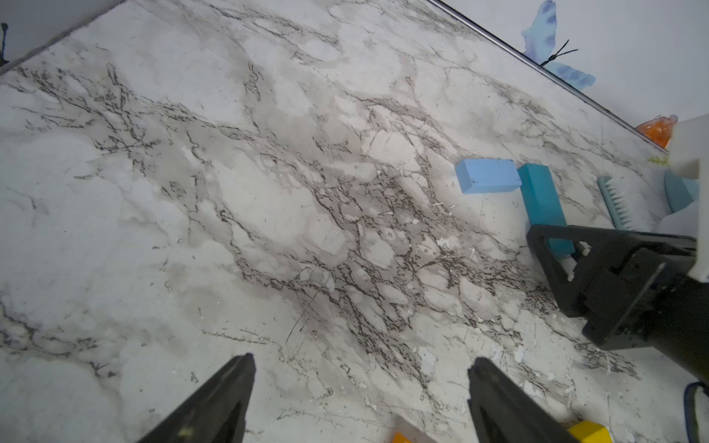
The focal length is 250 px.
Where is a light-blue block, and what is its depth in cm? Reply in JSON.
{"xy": [483, 174], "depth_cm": 23.7}
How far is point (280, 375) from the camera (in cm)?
15.7
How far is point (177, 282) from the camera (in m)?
0.16
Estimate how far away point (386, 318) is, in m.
0.18
